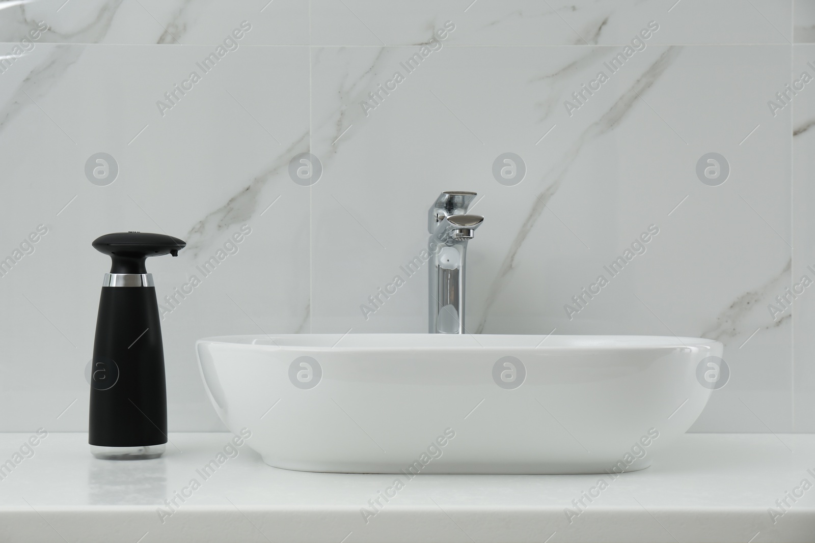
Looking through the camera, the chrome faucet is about 0.976 m away.
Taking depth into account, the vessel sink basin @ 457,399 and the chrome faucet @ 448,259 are 0.267 m apart.
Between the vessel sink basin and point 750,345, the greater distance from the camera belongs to point 750,345.
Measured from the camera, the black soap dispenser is 0.838 m away.
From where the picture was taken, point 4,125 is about 1.026 m away.
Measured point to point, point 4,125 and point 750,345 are 0.916 m apart.
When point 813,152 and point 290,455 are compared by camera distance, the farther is point 813,152.
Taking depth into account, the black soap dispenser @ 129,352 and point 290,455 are 0.195 m apart.
